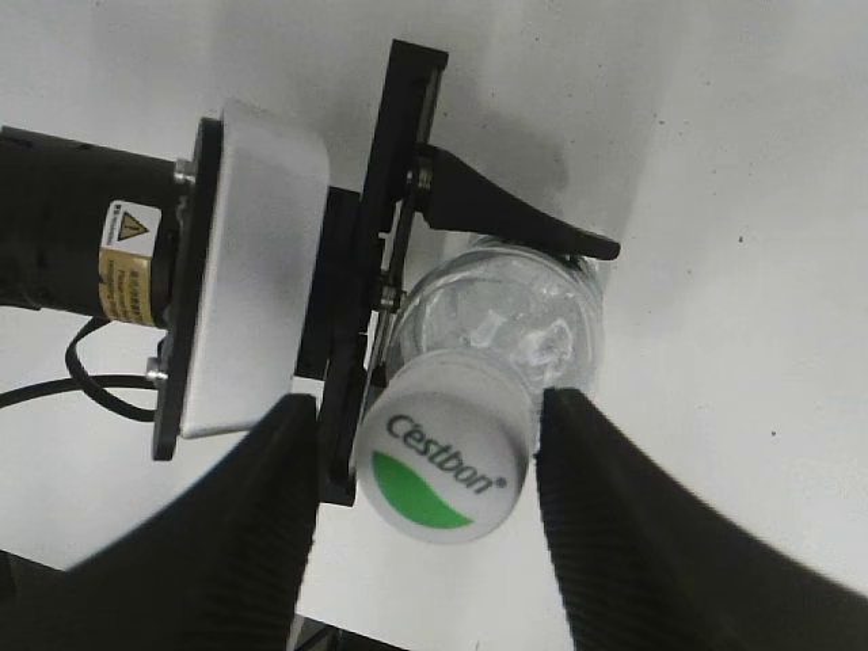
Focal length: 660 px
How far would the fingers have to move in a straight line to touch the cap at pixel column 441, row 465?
0.3 in
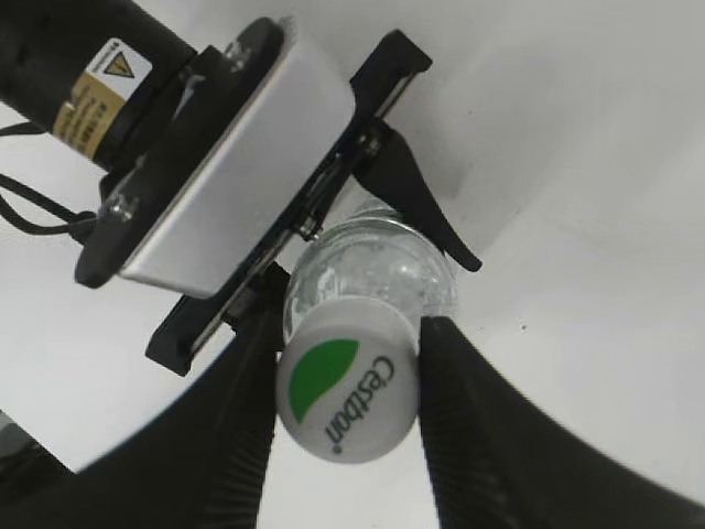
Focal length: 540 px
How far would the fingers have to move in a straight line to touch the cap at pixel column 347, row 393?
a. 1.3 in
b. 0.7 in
b
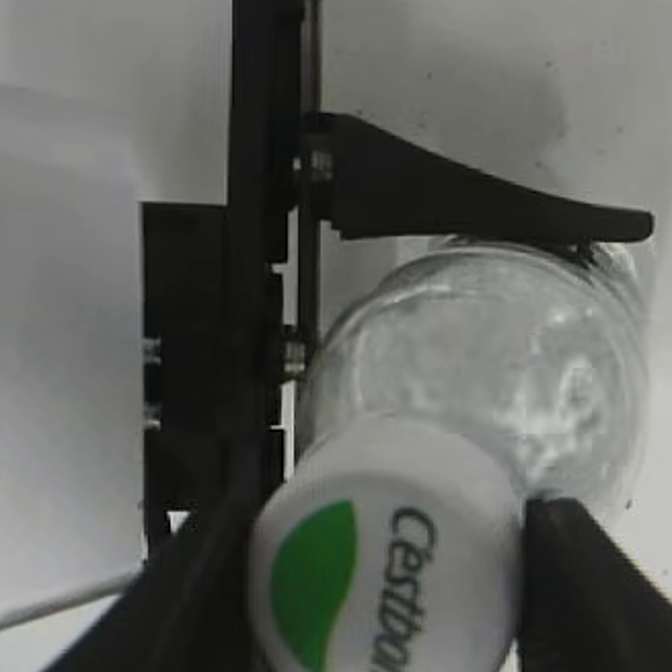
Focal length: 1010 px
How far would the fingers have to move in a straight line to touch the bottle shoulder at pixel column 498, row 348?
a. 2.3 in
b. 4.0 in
a
